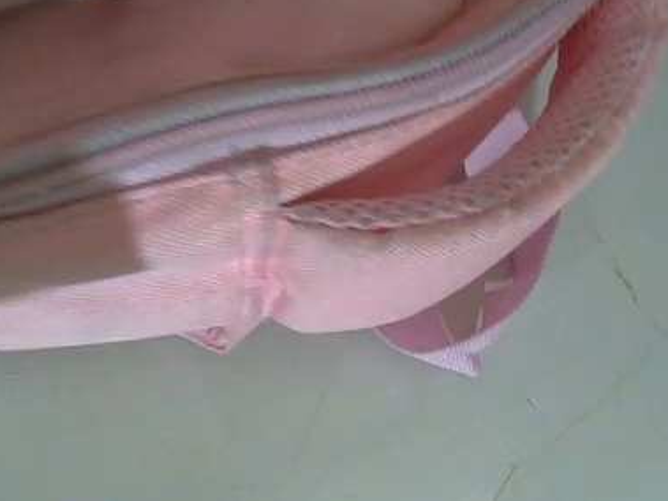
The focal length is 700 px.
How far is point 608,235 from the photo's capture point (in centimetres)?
23.4

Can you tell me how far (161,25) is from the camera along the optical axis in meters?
0.121

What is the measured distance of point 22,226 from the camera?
0.353 ft

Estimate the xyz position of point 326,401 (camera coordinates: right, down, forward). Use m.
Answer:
(-0.002, 0.040, 0.183)

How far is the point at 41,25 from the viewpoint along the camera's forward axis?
0.378 feet

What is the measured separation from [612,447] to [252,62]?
16.8cm

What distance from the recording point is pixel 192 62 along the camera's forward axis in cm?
12.2

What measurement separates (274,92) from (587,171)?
7.3 cm

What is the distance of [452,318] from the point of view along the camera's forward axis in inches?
7.56

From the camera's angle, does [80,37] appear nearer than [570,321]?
Yes

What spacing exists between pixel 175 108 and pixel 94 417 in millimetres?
84

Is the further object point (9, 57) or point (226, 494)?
point (226, 494)

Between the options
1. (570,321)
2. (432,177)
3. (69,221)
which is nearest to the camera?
(69,221)

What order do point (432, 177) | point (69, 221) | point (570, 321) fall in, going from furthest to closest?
point (570, 321) > point (432, 177) > point (69, 221)

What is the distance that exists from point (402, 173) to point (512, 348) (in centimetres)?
9.0

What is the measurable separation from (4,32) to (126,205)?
0.031m

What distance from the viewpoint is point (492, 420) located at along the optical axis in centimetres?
20.0

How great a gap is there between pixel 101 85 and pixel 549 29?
0.085m

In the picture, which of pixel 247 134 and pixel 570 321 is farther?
pixel 570 321

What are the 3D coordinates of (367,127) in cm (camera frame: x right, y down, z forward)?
(0.6, -2.2, 12.8)

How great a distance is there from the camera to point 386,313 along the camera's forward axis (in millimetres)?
149

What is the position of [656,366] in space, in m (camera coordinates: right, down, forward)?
(0.113, 0.040, 0.229)

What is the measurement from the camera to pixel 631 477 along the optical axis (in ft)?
0.704
